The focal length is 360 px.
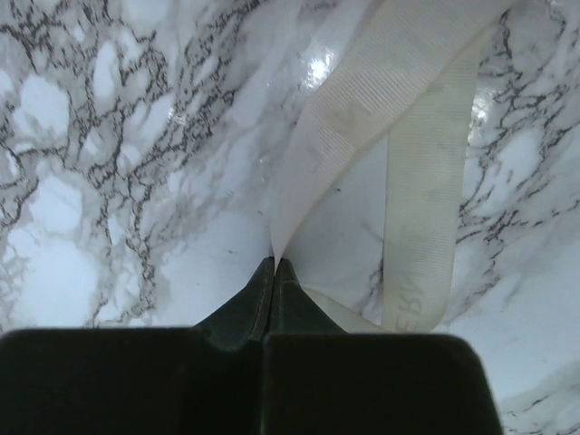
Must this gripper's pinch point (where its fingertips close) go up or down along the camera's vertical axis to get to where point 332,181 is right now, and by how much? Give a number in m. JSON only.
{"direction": "up", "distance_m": 0.033}

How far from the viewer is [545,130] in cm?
11.1

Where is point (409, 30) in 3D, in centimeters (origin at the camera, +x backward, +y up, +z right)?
(-10.5, 5.7, 3.5)

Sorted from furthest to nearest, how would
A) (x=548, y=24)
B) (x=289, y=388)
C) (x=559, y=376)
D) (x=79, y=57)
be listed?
1. (x=559, y=376)
2. (x=79, y=57)
3. (x=548, y=24)
4. (x=289, y=388)

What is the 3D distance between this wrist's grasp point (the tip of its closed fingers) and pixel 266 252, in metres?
0.007

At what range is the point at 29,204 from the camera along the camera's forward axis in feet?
0.53

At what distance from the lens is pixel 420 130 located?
0.12 meters

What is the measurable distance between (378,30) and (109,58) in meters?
0.09

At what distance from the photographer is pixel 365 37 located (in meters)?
0.11

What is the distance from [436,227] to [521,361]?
3.07 inches

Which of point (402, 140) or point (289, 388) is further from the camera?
point (402, 140)

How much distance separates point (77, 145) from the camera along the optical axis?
143 mm

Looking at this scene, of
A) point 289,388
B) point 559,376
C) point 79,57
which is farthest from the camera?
point 559,376

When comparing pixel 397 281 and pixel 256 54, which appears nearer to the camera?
pixel 256 54

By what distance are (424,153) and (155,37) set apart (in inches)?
3.92

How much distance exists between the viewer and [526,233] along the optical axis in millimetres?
127

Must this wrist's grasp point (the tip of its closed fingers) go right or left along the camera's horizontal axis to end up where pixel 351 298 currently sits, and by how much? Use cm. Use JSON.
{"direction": "right", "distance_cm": 3.2}

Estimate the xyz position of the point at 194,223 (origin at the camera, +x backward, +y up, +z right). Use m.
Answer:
(-0.150, -0.001, -0.041)

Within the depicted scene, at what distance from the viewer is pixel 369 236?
0.454 feet

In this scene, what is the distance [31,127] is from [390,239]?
0.15 m

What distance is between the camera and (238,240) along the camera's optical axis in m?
0.15

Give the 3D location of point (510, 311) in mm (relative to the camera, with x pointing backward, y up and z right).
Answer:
(-143, -36, 89)

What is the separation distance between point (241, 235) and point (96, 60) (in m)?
0.08

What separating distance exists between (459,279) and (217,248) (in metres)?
0.10

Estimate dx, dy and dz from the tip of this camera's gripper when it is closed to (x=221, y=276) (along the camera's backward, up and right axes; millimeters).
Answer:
(-12, -6, -26)

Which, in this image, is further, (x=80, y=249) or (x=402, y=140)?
(x=80, y=249)

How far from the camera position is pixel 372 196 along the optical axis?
0.429 feet
